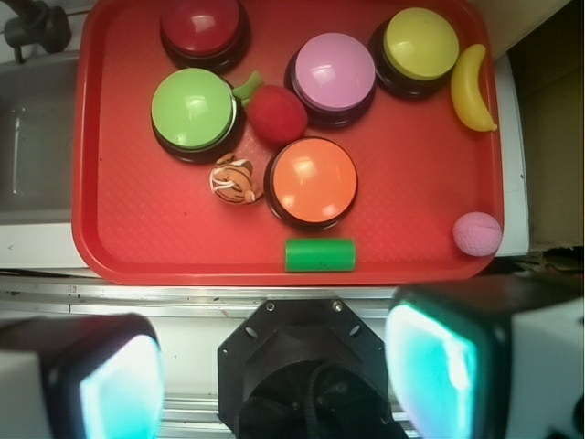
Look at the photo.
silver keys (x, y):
Not visible.
